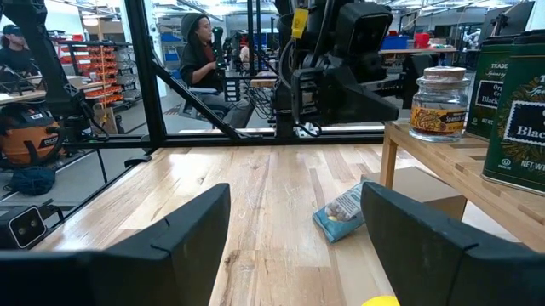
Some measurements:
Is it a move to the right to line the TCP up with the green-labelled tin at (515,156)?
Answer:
Yes
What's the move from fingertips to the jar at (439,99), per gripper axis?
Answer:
Right: 0.130 metres, up: 0.017 metres, forward: 0.137 metres
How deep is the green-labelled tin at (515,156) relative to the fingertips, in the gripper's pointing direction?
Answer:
0.048 metres
